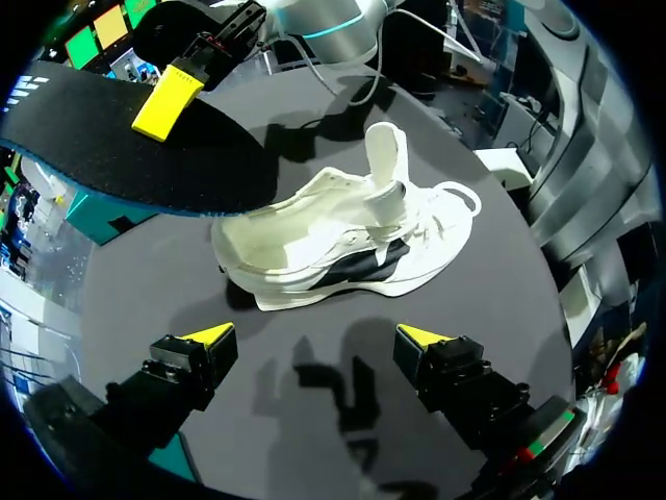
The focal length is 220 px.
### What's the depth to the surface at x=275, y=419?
0.188 m

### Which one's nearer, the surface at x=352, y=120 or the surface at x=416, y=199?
The surface at x=416, y=199

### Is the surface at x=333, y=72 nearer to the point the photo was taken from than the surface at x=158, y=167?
No

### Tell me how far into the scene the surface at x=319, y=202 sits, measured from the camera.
0.210 m

